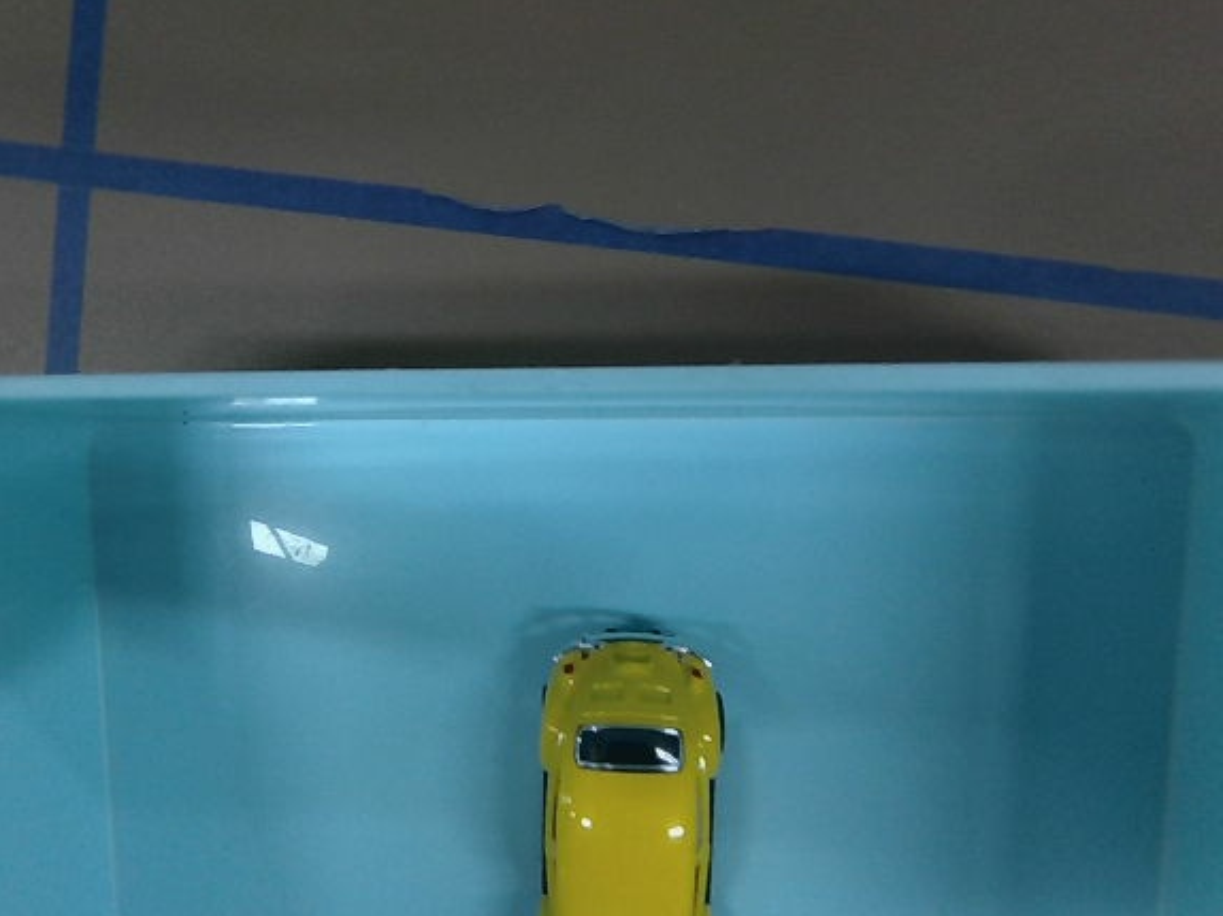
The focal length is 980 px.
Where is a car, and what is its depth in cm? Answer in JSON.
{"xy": [633, 718], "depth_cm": 23.1}
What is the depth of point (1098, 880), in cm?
26.6
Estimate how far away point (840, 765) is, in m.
0.269
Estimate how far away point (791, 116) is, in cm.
26.1
